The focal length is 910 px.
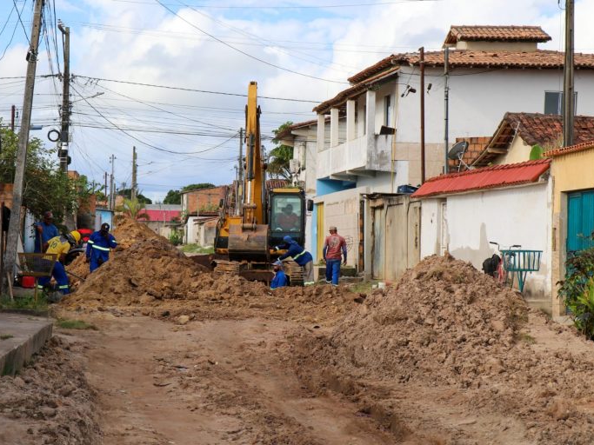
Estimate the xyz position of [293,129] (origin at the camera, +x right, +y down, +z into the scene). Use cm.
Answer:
(-19, -508, 4981)

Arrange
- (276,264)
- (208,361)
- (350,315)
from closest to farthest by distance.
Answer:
(208,361) → (350,315) → (276,264)

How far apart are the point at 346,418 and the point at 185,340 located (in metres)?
5.43

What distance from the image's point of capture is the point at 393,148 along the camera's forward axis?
114 ft

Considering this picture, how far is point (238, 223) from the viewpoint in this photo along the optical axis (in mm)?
24340

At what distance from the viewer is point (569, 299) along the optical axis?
1312 cm

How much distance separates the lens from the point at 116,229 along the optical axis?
47280 mm

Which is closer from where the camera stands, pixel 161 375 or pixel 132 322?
pixel 161 375

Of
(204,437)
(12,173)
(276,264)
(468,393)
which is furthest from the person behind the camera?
(12,173)

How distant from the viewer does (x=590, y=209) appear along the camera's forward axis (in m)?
15.9

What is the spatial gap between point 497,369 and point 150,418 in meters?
4.36

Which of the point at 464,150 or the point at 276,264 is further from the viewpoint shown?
the point at 464,150

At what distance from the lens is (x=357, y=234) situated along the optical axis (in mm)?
33409

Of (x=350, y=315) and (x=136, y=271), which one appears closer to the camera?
(x=350, y=315)

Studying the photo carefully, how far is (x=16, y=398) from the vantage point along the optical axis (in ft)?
22.9

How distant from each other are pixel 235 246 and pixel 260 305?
15.2 ft

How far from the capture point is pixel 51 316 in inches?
621

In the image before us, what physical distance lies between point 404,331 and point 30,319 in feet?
17.2

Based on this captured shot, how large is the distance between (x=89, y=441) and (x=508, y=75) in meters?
29.9

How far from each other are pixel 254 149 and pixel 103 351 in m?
11.8

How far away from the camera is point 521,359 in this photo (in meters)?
11.1

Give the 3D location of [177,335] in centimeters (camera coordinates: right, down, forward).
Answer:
(-193, 183, 1466)

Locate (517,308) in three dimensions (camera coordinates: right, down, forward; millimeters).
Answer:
(3146, 1220, 12990)
